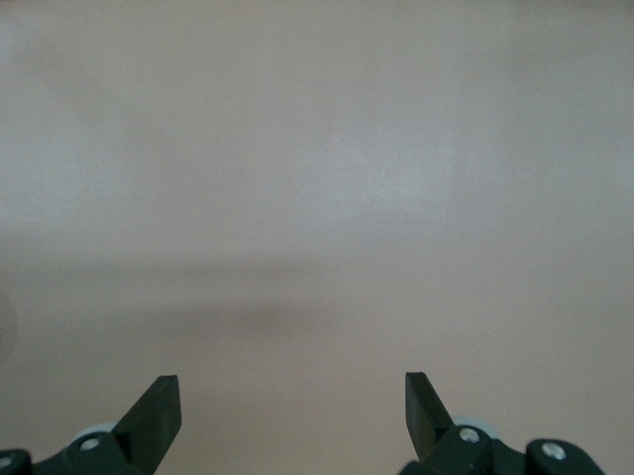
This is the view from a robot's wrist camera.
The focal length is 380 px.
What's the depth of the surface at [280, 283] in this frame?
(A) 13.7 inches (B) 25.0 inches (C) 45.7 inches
(B) 25.0 inches
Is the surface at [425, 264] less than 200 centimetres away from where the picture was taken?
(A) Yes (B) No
(A) Yes
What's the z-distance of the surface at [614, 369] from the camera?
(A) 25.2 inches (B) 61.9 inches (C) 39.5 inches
(A) 25.2 inches
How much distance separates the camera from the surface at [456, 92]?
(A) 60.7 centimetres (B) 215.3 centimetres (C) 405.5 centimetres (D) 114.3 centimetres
(A) 60.7 centimetres
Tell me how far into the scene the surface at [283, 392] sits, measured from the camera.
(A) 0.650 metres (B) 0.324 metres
(A) 0.650 metres
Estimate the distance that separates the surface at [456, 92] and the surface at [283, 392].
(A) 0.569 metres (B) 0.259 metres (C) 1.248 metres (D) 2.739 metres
(A) 0.569 metres
